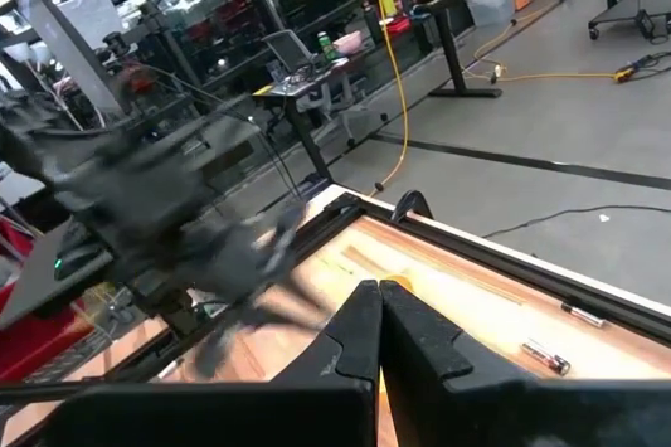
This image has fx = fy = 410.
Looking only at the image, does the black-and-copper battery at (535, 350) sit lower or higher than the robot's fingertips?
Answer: lower
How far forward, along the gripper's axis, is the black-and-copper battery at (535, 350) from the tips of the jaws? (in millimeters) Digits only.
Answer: 257
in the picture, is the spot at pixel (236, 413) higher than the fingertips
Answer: no
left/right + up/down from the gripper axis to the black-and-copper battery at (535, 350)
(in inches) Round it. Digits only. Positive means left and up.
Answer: (-7, -8)
